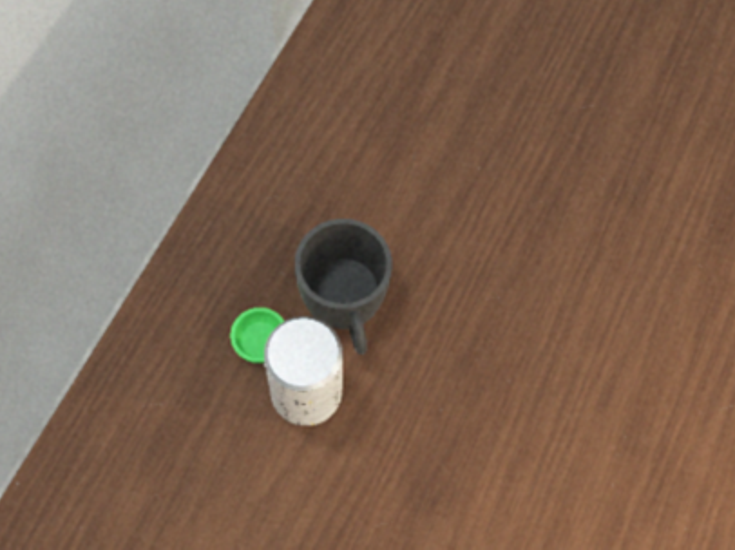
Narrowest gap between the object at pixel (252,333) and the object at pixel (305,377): 8 millimetres
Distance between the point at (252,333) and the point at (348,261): 119 millimetres
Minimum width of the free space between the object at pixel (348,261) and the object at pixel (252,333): 26 millimetres
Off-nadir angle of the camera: 22 degrees
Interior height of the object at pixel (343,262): 72 millimetres
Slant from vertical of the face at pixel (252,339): 88 degrees
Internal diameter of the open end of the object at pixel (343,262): 80 millimetres
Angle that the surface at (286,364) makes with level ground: 0 degrees
